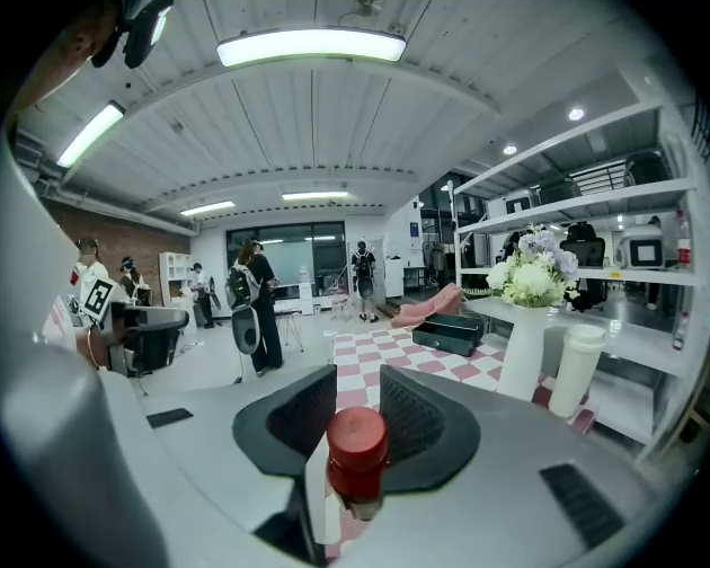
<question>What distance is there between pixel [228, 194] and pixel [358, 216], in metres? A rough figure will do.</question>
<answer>Approx. 3.4 m.</answer>
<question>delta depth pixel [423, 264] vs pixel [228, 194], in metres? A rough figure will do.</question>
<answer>Approx. 2.3 m.</answer>
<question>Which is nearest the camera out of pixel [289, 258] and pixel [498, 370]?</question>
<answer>Pixel [498, 370].</answer>
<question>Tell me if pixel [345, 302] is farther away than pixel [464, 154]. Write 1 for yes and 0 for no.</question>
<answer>1</answer>
